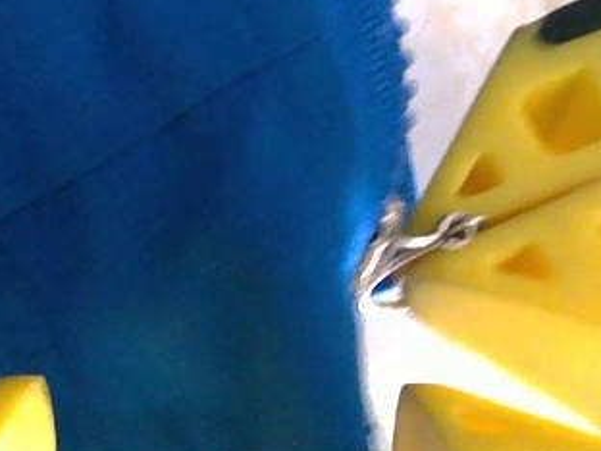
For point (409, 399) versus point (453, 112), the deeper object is point (453, 112).
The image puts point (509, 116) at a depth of 4.2 inches.
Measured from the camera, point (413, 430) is 3.6 inches away.
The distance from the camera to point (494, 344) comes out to 4.3 inches.
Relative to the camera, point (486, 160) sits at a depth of 4.1 inches.
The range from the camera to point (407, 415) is 3.7 inches.
